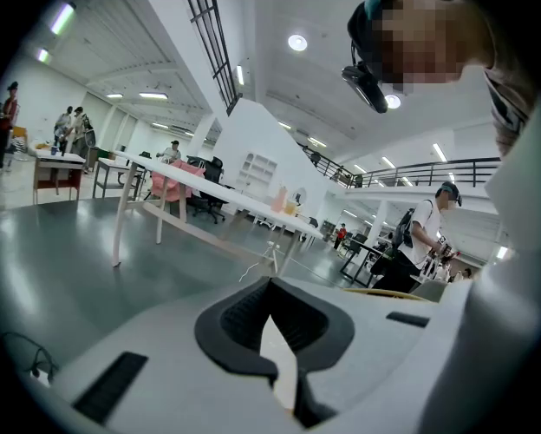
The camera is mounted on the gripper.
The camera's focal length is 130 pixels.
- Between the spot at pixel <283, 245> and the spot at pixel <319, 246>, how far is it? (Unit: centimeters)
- 210.5 cm
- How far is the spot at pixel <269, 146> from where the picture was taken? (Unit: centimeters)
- 364.2 cm
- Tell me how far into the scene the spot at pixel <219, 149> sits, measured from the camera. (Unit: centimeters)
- 348.6 cm
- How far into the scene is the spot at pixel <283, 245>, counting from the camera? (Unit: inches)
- 112.6 in
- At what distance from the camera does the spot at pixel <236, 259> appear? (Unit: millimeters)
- 1412 mm
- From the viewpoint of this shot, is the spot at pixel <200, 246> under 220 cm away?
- yes
